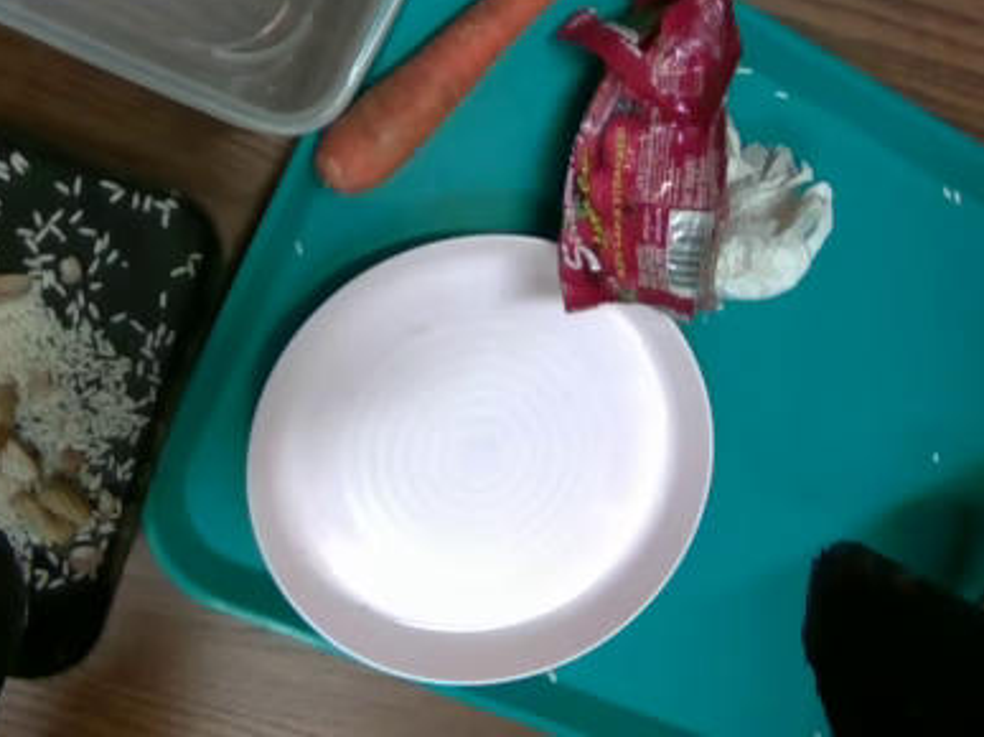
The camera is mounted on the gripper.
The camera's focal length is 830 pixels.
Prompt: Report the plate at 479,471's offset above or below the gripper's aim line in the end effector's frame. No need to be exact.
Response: Move 15 centimeters down.

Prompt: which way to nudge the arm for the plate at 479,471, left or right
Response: Right, no doubt.

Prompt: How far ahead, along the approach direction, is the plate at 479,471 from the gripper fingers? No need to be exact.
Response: Something like 20 centimeters.

